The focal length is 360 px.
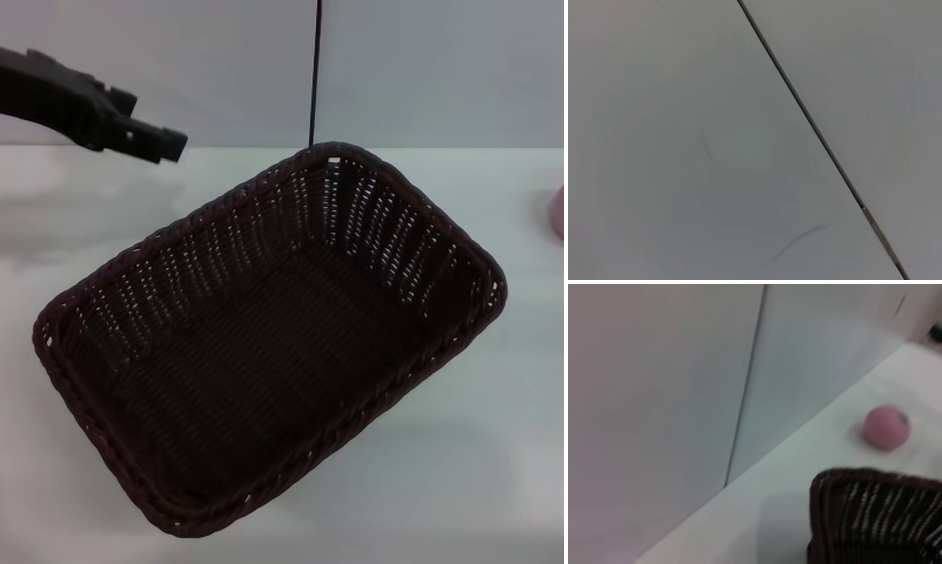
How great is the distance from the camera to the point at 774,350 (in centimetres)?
31.3

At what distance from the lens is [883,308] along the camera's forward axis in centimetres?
51.4

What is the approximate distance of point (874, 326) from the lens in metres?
0.53

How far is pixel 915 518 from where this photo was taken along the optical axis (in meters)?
0.39

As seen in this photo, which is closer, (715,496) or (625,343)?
(625,343)

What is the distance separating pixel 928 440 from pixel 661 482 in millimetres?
441

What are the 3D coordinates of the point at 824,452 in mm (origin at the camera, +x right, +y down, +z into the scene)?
(102, 38, 494)

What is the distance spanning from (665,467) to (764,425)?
149 mm

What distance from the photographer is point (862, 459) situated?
49.8 cm

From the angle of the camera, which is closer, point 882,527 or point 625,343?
point 625,343

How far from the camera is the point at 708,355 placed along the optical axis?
0.24m

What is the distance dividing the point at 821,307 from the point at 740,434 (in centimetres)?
14.6

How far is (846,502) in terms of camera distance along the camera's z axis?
0.37 metres

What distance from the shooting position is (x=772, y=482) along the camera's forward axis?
43.7cm

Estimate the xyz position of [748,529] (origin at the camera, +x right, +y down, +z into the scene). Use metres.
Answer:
(-0.003, 0.113, 0.385)

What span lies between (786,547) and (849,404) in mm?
296

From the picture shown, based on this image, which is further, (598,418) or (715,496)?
(715,496)

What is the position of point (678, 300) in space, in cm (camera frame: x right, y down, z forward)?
(-3.9, -6.7, 19.1)

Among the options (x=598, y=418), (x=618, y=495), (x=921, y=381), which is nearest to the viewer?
(x=598, y=418)

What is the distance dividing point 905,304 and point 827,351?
27.6cm

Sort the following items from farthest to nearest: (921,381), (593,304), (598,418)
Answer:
(921,381) → (598,418) → (593,304)

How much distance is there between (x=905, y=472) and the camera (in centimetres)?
49.8

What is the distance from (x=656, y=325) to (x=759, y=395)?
0.17 metres
